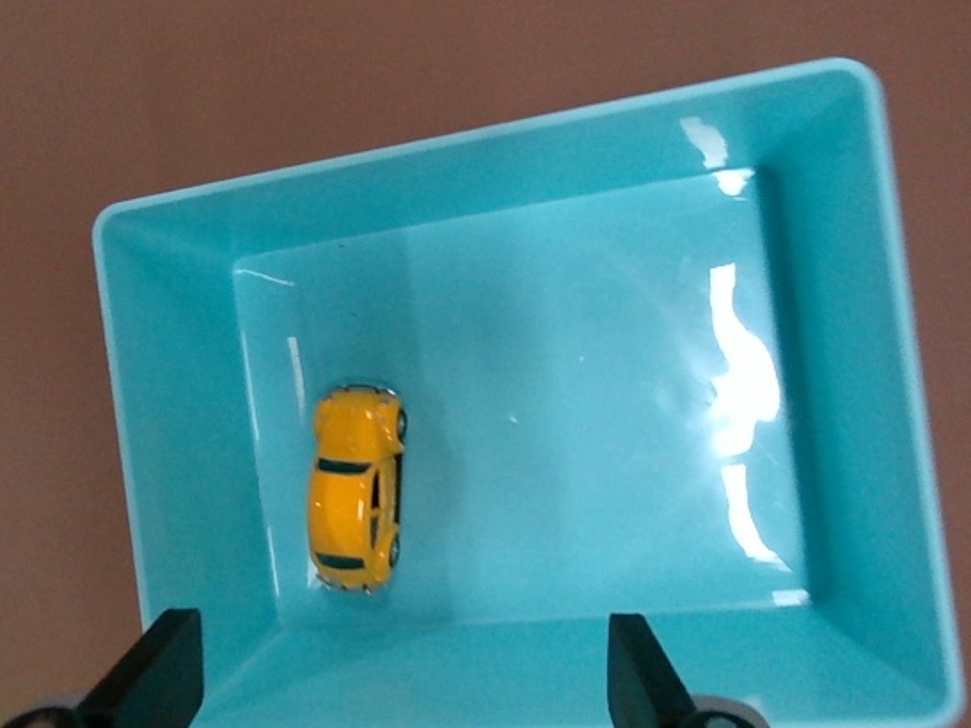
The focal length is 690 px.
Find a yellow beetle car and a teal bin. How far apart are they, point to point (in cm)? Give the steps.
Yellow beetle car: at (355, 512), depth ≈ 34.4 cm
Teal bin: at (162, 466), depth ≈ 32.5 cm
Offset across the image ≈ 9.3 cm
Depth offset = 34.4 - 32.5 = 1.9 cm
Distance = sqrt(offset across the image^2 + depth offset^2) = sqrt(9.3^2 + 1.9^2) = 9.5 cm
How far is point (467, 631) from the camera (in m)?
0.367
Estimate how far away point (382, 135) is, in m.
0.378
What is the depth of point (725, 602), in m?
0.346
